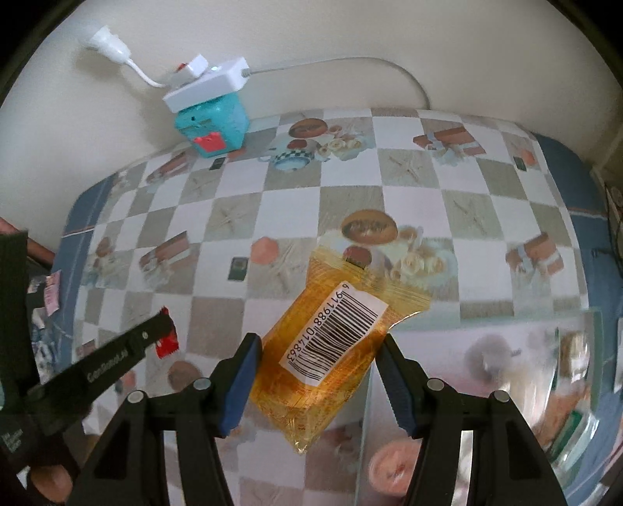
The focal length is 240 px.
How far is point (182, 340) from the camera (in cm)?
21.9
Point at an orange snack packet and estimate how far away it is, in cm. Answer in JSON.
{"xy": [321, 348], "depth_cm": 10.0}
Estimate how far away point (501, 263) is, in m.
0.187
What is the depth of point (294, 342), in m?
0.102
